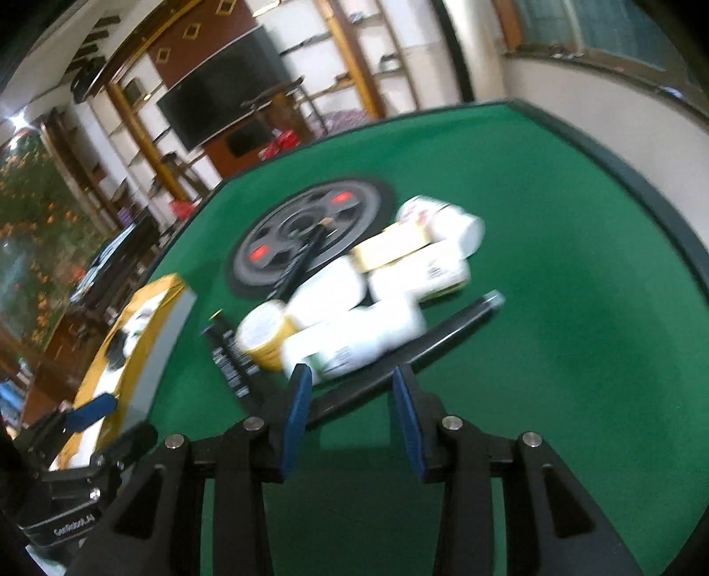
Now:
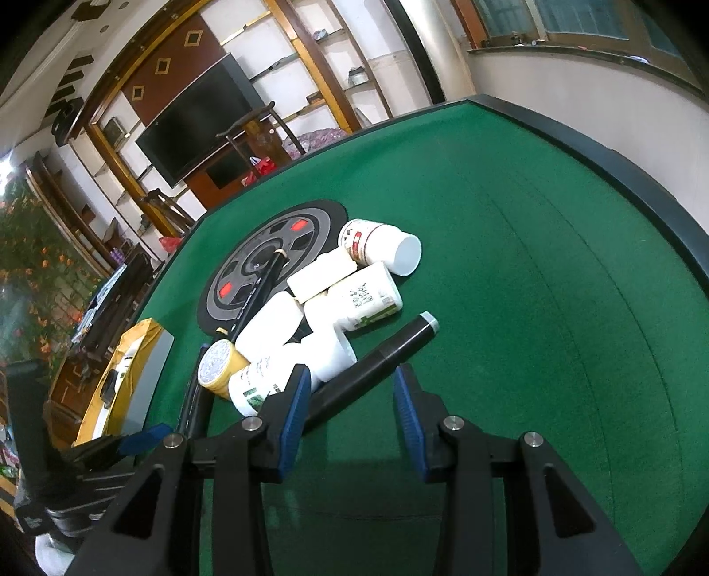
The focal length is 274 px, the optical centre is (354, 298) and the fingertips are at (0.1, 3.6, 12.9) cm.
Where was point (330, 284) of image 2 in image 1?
[402, 254]
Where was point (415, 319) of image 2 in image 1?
[485, 295]
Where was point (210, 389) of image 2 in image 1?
[255, 353]
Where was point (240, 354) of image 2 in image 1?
[293, 318]
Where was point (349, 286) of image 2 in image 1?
[421, 258]
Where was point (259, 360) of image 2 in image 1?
[317, 326]
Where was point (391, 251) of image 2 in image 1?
[461, 230]
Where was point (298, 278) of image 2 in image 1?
[366, 246]
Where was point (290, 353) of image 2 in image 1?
[355, 320]
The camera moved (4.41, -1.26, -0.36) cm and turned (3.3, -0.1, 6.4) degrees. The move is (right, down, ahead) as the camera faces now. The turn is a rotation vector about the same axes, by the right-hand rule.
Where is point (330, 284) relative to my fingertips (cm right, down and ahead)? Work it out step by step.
Match in image 1: (402, 254)
Lens distortion: small
Corrected for the turn = (402, 254) rotated by (-3.3, 0.1, -6.4) degrees = (398, 265)
Disparity in x = 398 − 330 = 68 px
Pixels from centre = 398 − 354 = 44 px
Depth = (focal length × move right − pixels from centre × move ahead) ÷ disparity = (274 × 4.41 − 44 × (-0.36)) ÷ 68 = (1208.34 − (-15.84)) ÷ 68 = 1224.18 ÷ 68 = 18.0 cm
Right of the camera = (x − centre x) × depth ÷ focal length = (330 − 354) × 18.0 ÷ 274 = -1.6 cm
Down from the camera = (y − centre y) × depth ÷ focal length = (284 − 298) × 18.0 ÷ 274 = -0.9 cm
Offset = (right, down, depth) − fingertips = (-1.6, -0.9, 18.0) − (0.1, 3.6, 12.9) = (-1.7, -4.5, 5.1) cm
Would the fingertips close on that exact spot? no
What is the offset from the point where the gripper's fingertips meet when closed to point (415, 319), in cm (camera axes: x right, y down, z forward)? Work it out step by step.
Match in image 1: (485, 295)
Lens distortion: too large to triangulate
Estimated depth ≈ 16.0 cm
Right of the camera = (x − centre x) × depth ÷ focal length = (415 − 354) × 16.0 ÷ 274 = 3.6 cm
Down from the camera = (y − centre y) × depth ÷ focal length = (319 − 298) × 16.0 ÷ 274 = 1.2 cm
Offset = (right, down, depth) − fingertips = (3.6, 1.2, 16.0) − (0.1, 3.6, 12.9) = (3.5, -2.4, 3.1) cm
Would the fingertips close on that exact spot? no
